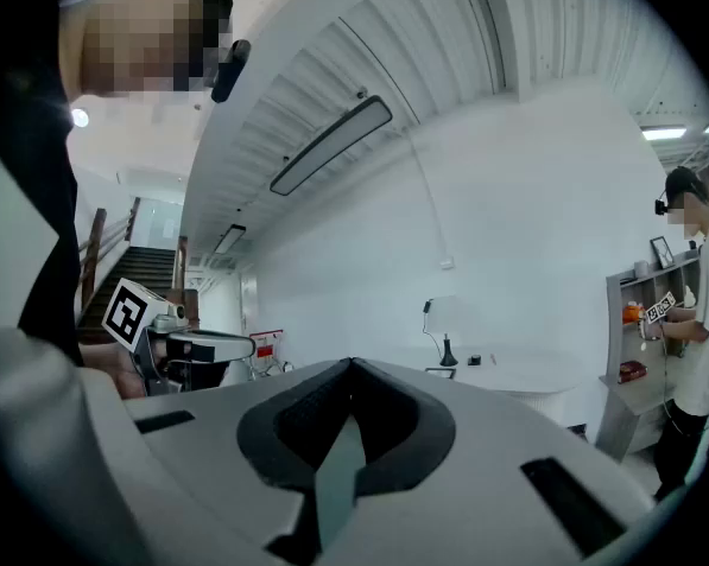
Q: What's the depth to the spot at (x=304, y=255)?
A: 2.082 m.
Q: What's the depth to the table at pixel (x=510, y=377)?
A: 0.551 m.
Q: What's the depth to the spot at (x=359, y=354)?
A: 1.573 m.
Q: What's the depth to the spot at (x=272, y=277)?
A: 2.587 m.
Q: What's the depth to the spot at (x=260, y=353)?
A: 2.218 m.
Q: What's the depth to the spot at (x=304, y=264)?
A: 2.080 m.
